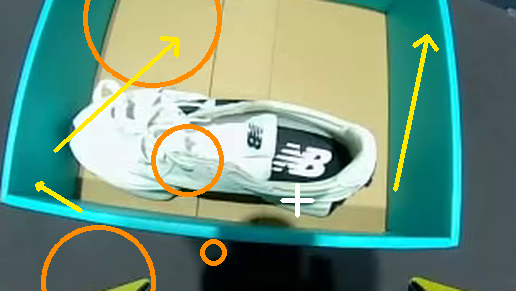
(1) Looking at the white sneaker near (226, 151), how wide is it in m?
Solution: 0.078 m
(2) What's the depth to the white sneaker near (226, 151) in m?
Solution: 0.277 m
